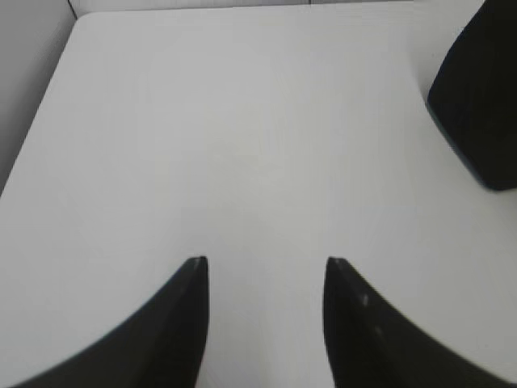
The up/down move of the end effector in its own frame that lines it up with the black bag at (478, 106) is 0.9 centimeters up.
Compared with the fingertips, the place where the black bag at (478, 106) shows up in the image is higher.
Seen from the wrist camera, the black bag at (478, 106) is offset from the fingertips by 19.6 centimeters to the right.
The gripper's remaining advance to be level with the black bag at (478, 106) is 26.8 centimeters.
